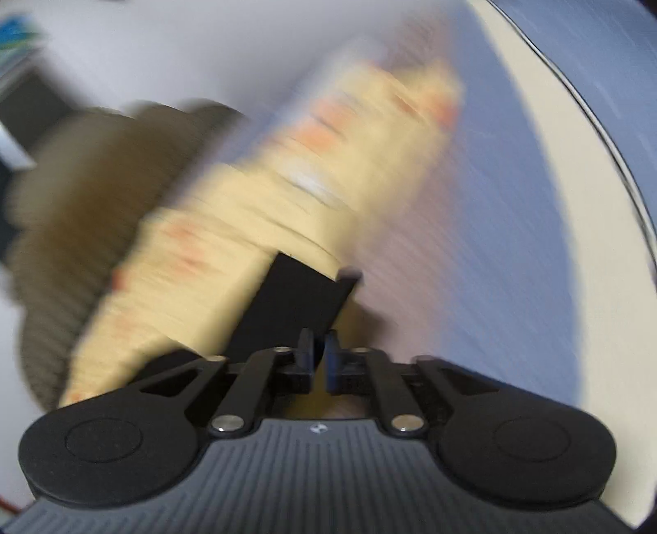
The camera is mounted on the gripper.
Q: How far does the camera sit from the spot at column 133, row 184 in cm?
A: The z-distance from the camera to the spot at column 133, row 184 is 139 cm.
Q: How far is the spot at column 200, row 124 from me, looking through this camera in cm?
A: In this image, the depth of the spot at column 200, row 124 is roughly 166 cm.
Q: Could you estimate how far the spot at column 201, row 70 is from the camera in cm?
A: The depth of the spot at column 201, row 70 is 139 cm.
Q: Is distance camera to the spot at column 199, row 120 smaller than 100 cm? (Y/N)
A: N
